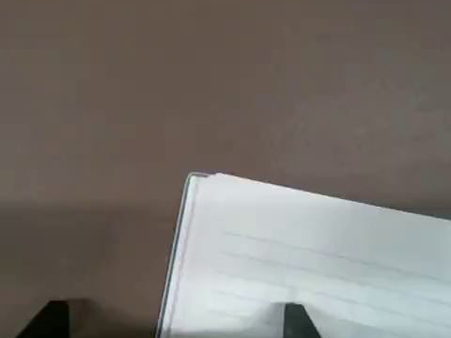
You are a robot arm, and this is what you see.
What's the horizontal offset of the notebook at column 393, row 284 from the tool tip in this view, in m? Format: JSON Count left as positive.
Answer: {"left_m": -0.085}
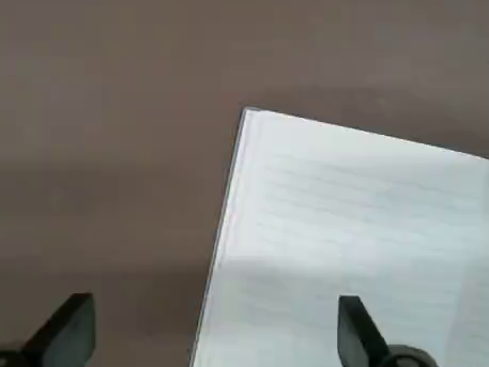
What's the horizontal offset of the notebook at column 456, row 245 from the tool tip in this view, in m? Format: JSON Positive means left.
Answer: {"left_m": -0.131}
